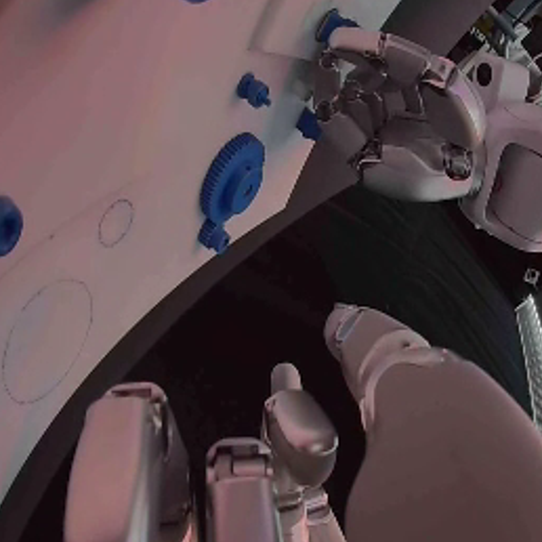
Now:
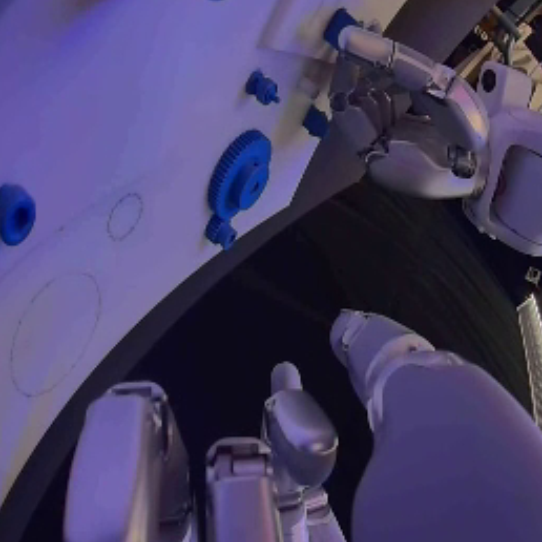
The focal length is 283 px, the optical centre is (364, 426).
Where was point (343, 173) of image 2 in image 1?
[337, 177]
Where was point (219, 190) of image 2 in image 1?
[211, 194]
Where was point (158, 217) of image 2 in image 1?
[150, 222]
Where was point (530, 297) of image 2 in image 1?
[528, 297]
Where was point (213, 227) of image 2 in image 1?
[206, 232]
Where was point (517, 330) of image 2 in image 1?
[515, 331]
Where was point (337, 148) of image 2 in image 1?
[329, 153]
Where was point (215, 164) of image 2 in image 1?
[207, 169]
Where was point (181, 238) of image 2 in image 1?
[174, 243]
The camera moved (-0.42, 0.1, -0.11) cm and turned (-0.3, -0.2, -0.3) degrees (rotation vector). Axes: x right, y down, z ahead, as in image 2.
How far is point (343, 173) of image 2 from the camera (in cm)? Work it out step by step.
Same point in image 1: (337, 177)
Lens distortion: too large to triangulate
Depth ≈ 48.3 cm
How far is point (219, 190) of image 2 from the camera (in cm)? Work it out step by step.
Same point in image 1: (211, 194)
Lens distortion: too large to triangulate
Depth ≈ 15.9 cm
